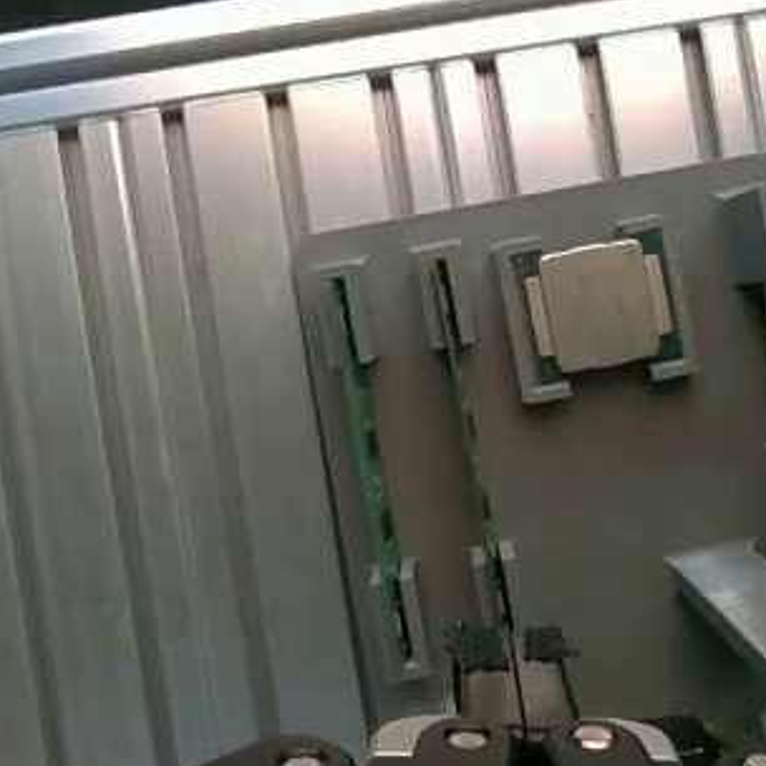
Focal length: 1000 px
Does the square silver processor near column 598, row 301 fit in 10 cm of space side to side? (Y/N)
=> Y
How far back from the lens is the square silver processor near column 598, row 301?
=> 35.5 cm
